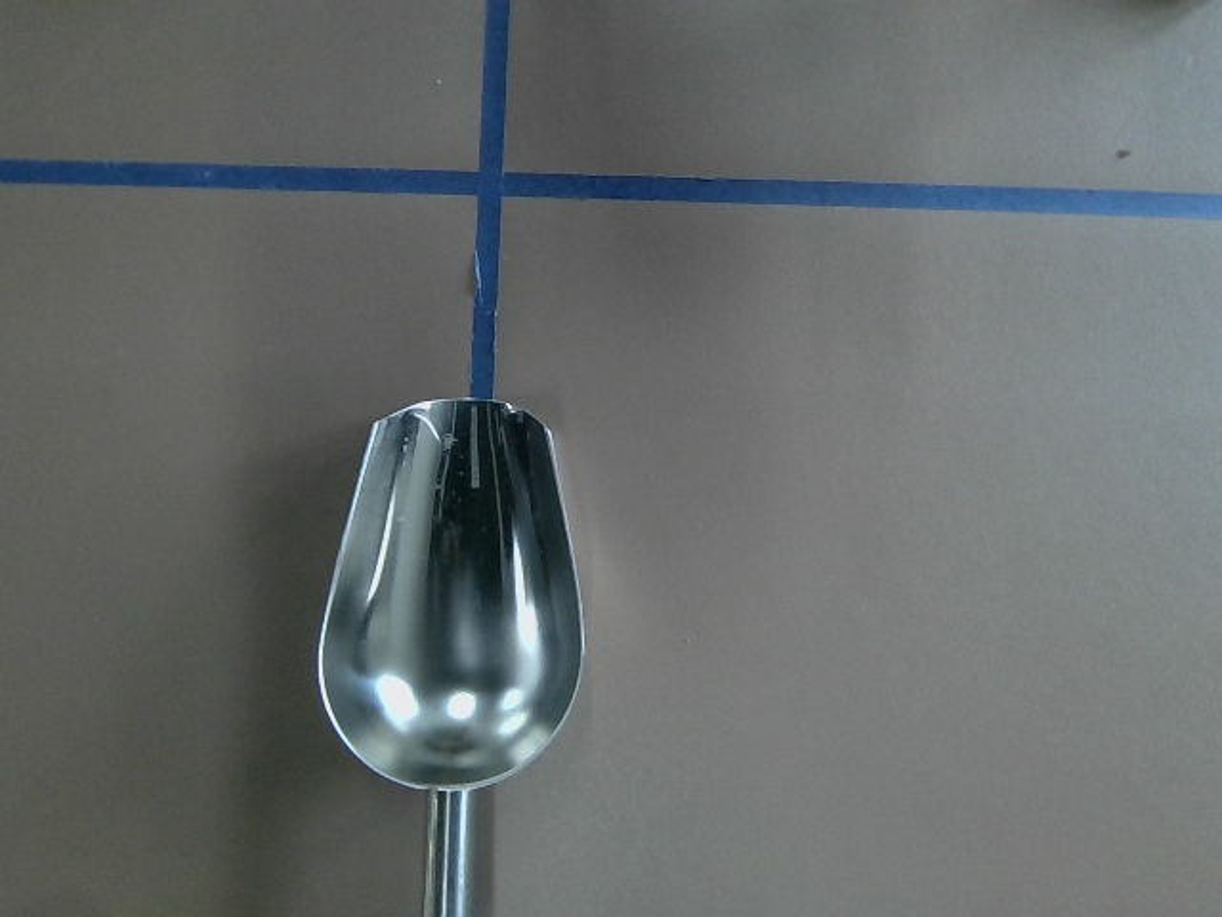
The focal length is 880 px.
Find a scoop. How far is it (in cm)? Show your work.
Pixel: (451, 648)
Endpoints: (324, 630), (576, 681)
Apparent size = sqrt((576 - 324)^2 + (681 - 630)^2) = 257 px
Physical size: about 9.7 cm
Depth = focal length * physical size / apparent size = 880 * 9.7 / 257 = 33.2 cm
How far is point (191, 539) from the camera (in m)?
0.37
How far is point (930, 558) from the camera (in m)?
0.37
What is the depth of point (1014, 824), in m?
0.36
